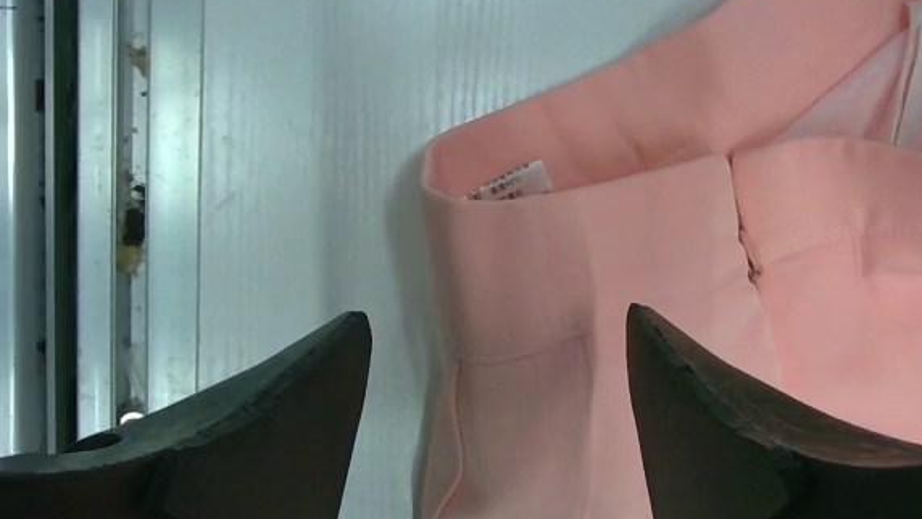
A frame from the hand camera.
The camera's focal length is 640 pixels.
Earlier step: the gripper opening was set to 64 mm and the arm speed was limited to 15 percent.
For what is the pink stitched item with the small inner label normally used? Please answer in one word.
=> Wearing
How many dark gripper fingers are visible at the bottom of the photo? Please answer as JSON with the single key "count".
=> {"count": 2}
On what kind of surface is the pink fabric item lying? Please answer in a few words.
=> A pale, smooth, flat surface
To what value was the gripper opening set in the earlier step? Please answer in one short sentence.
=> The gripper opening was set to 64 mm.
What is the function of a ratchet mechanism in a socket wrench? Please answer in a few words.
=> Allowing turning in only one direction
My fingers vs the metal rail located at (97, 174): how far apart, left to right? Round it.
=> 11 centimetres left
